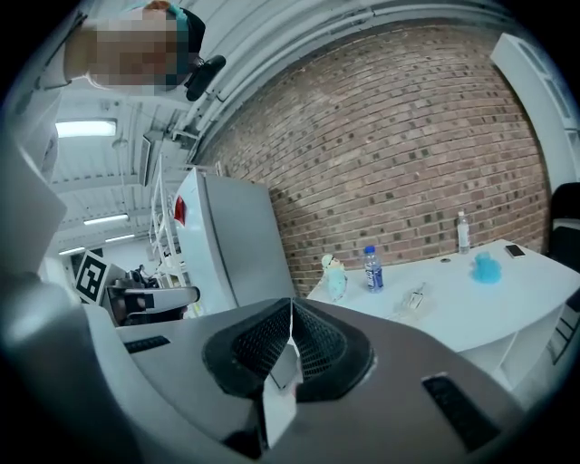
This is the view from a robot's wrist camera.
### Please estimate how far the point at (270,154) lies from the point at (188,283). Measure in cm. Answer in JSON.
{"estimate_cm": 121.1}

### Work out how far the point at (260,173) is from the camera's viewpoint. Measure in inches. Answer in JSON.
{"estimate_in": 43.6}

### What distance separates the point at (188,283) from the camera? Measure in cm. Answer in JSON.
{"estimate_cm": 89.0}

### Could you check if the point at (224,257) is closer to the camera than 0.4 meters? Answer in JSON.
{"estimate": false}

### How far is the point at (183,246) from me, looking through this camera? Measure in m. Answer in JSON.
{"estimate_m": 0.779}

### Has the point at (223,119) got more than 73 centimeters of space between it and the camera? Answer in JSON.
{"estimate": true}

